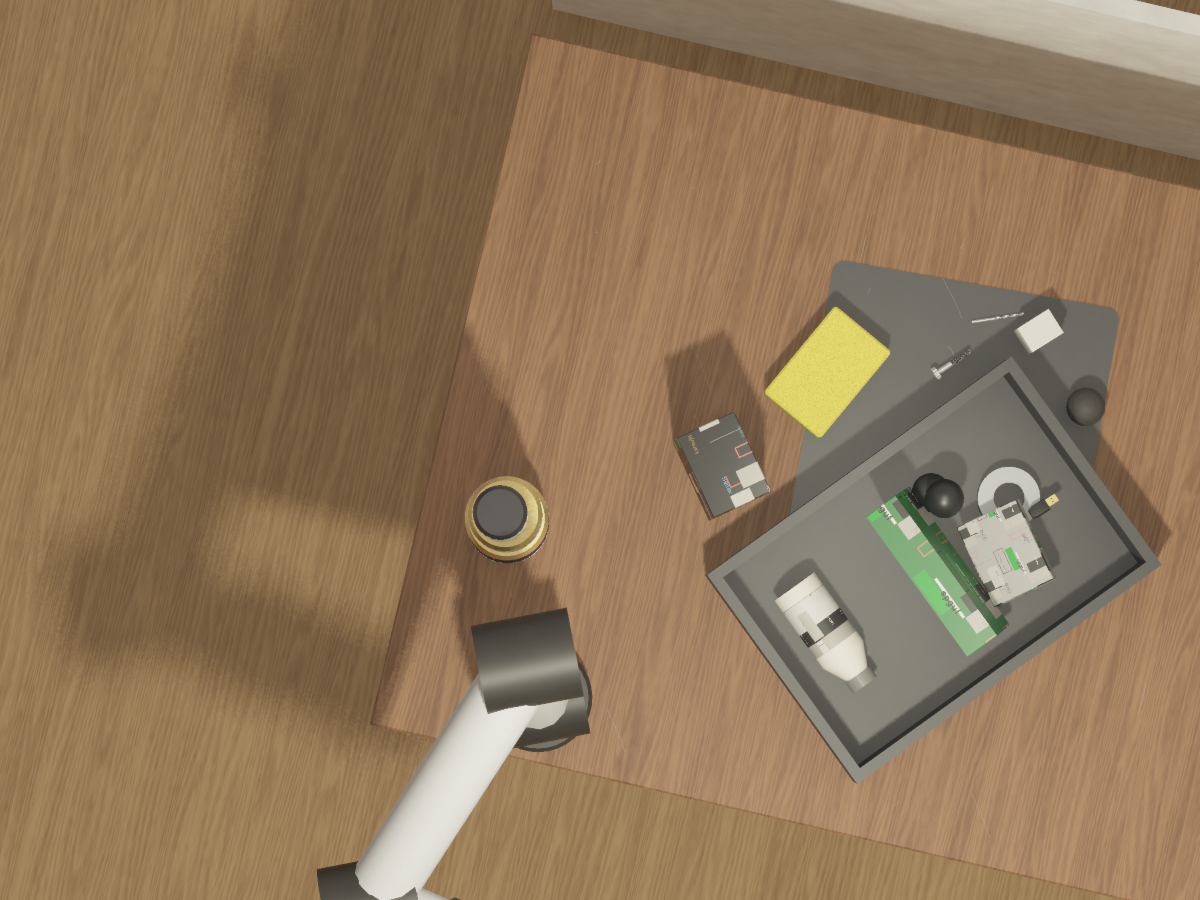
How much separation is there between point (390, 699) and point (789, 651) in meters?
0.412

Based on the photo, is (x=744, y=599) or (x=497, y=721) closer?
(x=497, y=721)

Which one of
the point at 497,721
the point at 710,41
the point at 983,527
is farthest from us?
the point at 710,41

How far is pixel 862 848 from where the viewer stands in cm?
588.5

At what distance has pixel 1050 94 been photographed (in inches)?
221.62

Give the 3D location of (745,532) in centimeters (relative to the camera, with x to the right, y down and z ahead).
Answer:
(14.9, 8.5, 506.3)

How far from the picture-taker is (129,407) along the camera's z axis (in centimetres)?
589.6

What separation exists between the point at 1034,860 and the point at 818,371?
0.549m

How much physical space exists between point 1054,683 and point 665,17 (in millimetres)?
1083

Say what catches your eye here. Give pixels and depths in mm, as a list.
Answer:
- box [721, 466]: 4903 mm
- can [500, 513]: 4747 mm

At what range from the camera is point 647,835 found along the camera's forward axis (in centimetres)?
588.4

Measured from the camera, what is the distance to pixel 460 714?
4631mm

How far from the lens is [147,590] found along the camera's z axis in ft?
19.320

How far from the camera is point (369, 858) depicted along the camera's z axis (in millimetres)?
4713

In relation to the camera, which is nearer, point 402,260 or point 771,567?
point 771,567

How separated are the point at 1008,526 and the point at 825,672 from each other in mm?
242

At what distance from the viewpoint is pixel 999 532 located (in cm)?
500.9

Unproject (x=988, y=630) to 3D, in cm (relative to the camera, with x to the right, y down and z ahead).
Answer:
(38.9, 18.1, 493.9)
